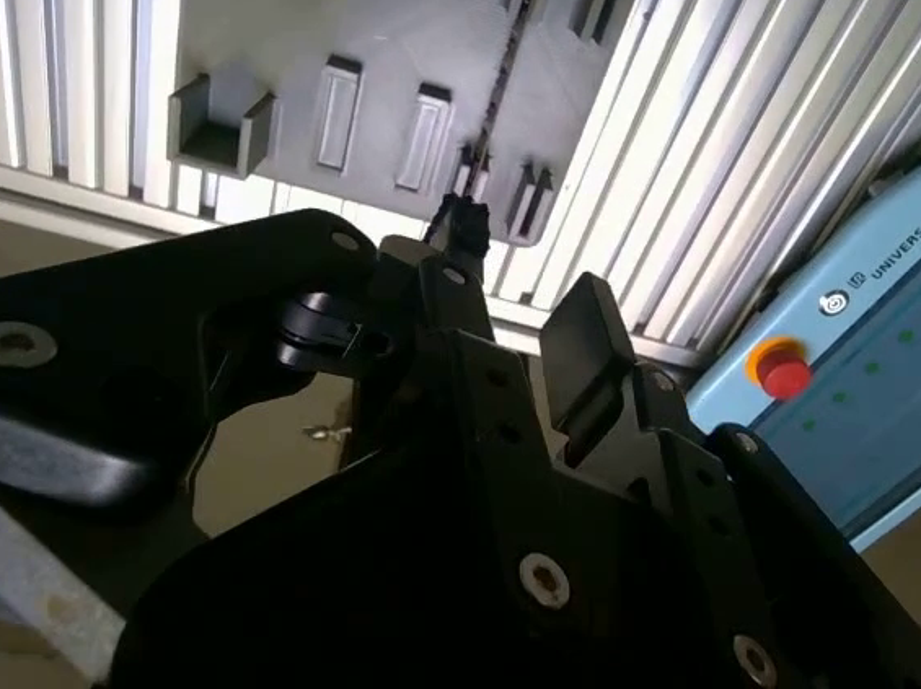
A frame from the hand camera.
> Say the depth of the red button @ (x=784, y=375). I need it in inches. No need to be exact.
15 inches
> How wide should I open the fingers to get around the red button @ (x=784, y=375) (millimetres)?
28 millimetres
